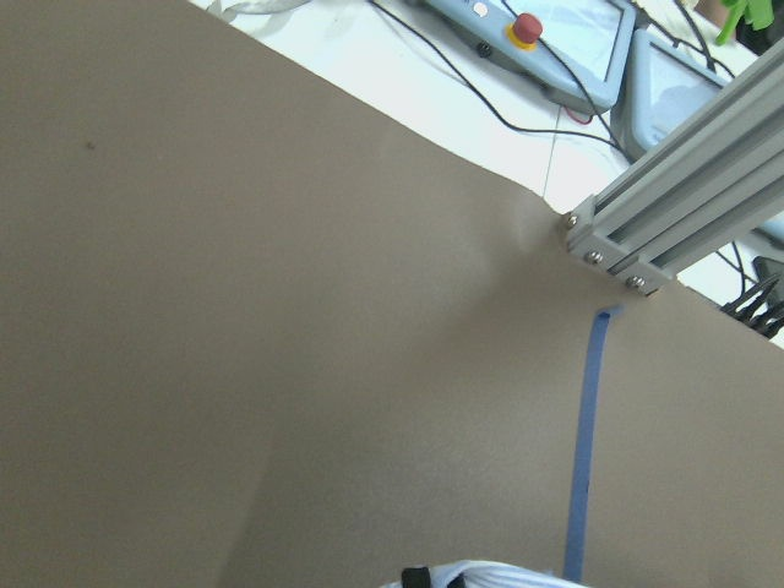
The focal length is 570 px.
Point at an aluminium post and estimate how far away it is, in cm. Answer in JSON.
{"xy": [685, 195], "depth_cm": 29.3}
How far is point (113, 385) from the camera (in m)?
0.215
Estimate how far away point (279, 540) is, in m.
0.214
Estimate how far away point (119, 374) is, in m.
0.217
